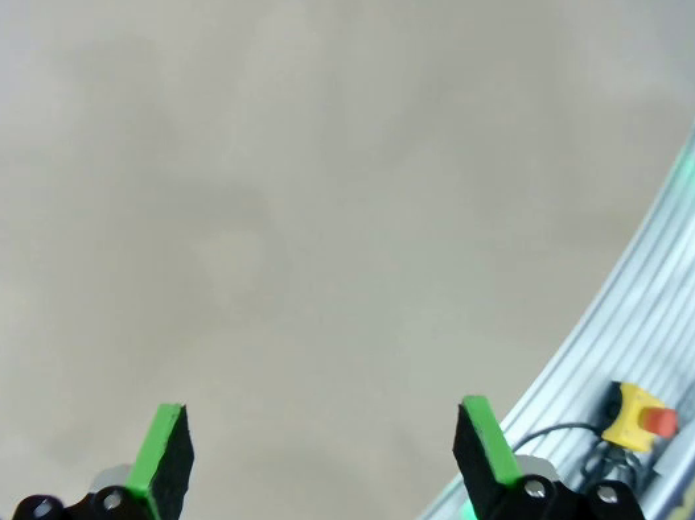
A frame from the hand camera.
**Check whether point (691, 434) lies at a greater depth than the red button at (662, 421).
A) Yes
B) No**
A)

**Estimate the camera's range to point (242, 157).
A) 13.5 inches
B) 8.6 inches
C) 5.5 inches**
A)

**What is the depth value of the bare tan tabletop at (299, 219)?
A) 13.9 inches
B) 7.5 inches**
A)

**Depth estimate for point (85, 255), please.
A) 31.8 inches
B) 20.2 inches
C) 12.8 inches**
C)

**is the camera less than 30 inches away from point (249, 269)
A) No
B) Yes**
B)

**What's the camera's distance to point (317, 199)?
A) 25.2 inches
B) 14.0 inches
C) 45.2 inches**
B)

**For the log: distance between the red button at (662, 421) and the bare tan tabletop at (299, 219)?
A) 52.0 inches
B) 19.8 inches
C) 32.1 inches**
B)

